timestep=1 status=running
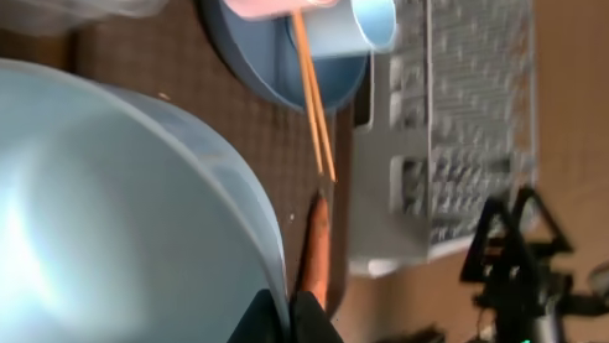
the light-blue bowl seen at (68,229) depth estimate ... 13.2cm
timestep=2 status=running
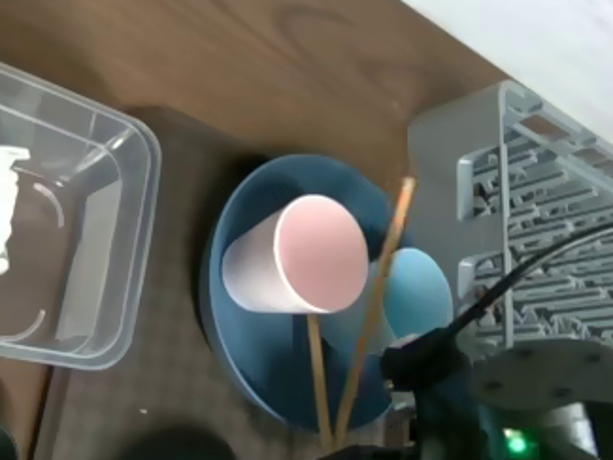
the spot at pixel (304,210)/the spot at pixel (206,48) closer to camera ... The spot at pixel (304,210)
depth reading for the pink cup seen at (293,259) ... 37.8cm
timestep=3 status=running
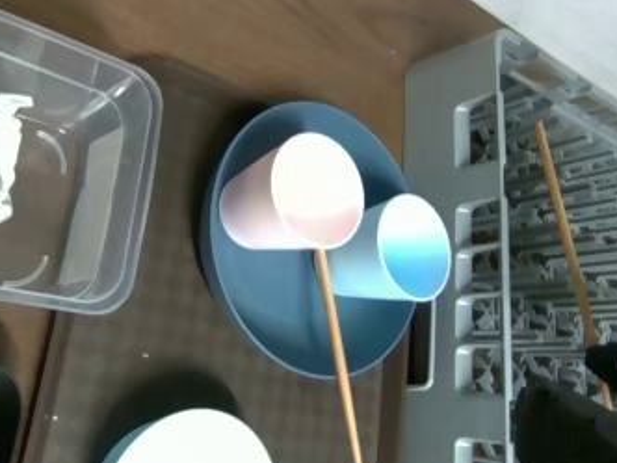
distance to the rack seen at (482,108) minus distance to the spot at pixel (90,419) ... 18.3cm
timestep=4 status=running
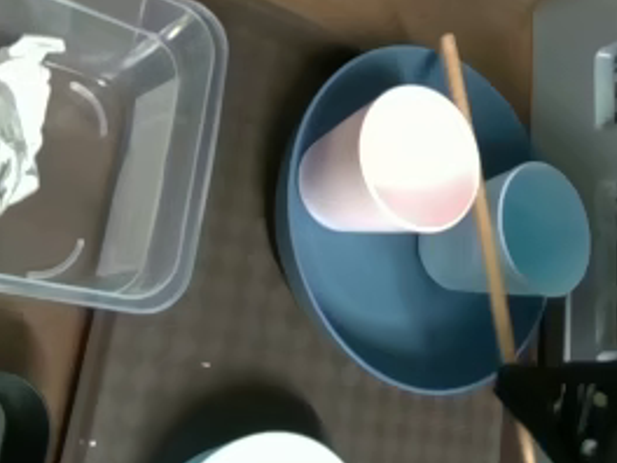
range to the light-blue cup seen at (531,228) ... 45.1cm
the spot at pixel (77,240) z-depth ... 37.6cm
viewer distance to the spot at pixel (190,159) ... 31.5cm
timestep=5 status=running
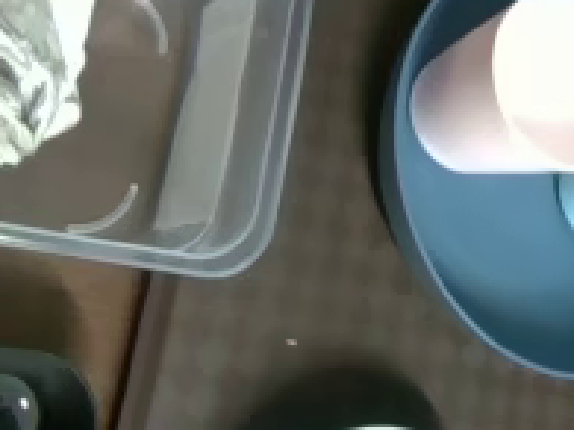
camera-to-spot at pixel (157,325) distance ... 38.6cm
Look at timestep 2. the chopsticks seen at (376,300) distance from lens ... 41.8cm
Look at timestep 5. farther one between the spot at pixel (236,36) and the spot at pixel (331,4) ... The spot at pixel (331,4)
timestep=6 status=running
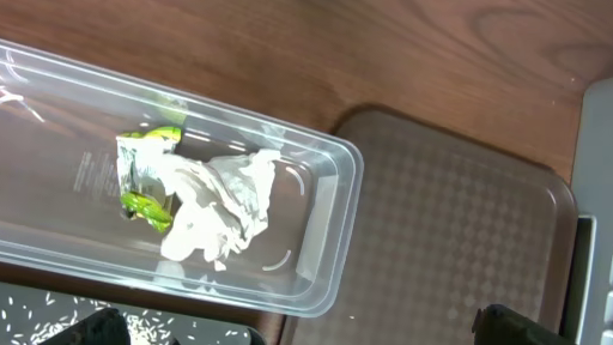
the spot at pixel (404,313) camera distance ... 39.3cm
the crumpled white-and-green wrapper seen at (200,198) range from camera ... 29.7cm
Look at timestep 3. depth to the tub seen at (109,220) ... 32.2cm
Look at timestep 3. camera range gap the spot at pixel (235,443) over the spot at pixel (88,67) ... 7.7cm
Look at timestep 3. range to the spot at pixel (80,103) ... 34.1cm
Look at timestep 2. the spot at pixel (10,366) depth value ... 33.7cm
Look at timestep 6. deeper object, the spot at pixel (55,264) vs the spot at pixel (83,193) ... The spot at pixel (83,193)
